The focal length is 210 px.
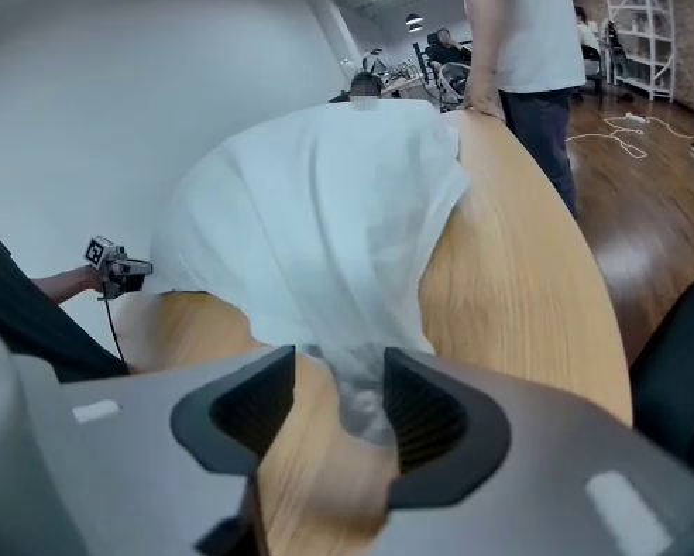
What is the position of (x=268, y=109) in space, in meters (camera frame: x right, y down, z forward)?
(-0.735, -1.558, 1.525)

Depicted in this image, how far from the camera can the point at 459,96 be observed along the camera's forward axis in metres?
0.945

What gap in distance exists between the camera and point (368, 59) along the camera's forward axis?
1978 millimetres

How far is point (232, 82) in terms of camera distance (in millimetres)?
1149

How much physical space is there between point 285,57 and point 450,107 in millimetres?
2020

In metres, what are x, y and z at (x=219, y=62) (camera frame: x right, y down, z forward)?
(-1.027, -1.678, 0.996)

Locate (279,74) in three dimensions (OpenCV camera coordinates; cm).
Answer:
(-70.6, -213.0, 155.8)

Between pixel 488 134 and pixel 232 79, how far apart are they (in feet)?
6.537

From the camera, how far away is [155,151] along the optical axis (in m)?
0.839

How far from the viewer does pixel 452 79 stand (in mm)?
999

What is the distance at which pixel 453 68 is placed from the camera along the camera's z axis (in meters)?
0.962

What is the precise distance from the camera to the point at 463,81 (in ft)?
3.219

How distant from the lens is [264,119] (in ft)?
4.943

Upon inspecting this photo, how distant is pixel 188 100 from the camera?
2.999ft
